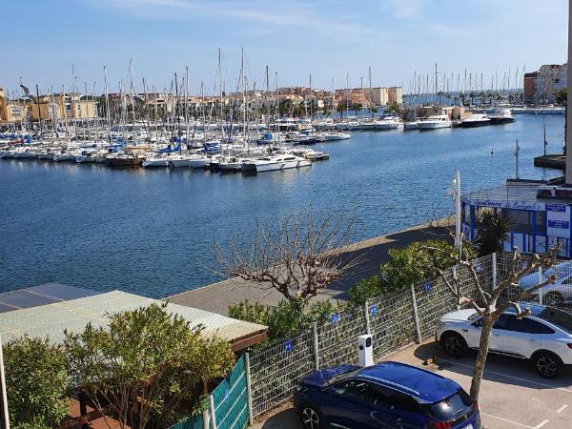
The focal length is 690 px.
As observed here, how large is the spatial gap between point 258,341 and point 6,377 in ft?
15.5

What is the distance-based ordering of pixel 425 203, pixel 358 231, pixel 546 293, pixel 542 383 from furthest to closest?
pixel 425 203 → pixel 358 231 → pixel 546 293 → pixel 542 383

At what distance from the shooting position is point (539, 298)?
17875 mm

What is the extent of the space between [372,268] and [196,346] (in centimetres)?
1579

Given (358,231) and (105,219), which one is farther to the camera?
(105,219)

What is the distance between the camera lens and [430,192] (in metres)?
61.3

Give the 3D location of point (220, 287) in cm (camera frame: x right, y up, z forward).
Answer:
(-224, -250, 2347)

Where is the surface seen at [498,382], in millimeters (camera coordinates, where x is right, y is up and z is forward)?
(4271, -3388, 13797)

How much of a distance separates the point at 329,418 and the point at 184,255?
2842cm

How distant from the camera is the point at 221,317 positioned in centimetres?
1210

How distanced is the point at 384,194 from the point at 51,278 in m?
33.2

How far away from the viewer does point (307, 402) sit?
11602 mm

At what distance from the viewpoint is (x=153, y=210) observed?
58.9m

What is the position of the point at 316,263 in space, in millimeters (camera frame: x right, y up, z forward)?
(743, -1177, 16422)

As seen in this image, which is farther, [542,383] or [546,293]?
[546,293]

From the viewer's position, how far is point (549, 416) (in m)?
12.2

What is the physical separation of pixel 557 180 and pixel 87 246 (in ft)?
93.6

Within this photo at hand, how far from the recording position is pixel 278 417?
12414 mm

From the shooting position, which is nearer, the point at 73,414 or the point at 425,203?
the point at 73,414

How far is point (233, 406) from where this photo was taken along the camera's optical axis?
11320mm

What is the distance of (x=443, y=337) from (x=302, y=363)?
13.1 feet

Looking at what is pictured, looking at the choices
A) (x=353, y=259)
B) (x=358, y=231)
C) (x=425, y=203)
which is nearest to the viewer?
(x=353, y=259)

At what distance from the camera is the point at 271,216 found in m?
52.1
